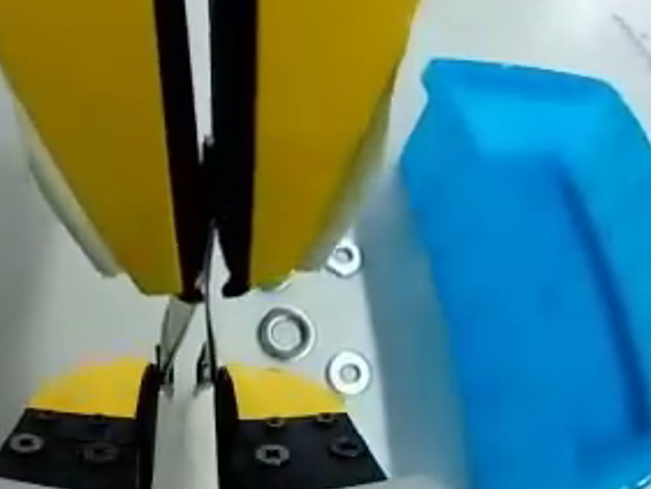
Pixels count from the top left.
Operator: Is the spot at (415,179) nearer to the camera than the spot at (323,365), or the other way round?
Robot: the spot at (323,365)
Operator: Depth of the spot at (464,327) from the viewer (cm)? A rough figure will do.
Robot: about 17 cm
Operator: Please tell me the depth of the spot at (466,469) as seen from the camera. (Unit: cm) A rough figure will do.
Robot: about 16 cm
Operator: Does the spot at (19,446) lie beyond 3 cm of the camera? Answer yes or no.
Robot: yes
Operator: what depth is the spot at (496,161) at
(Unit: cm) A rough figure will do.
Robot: about 23 cm
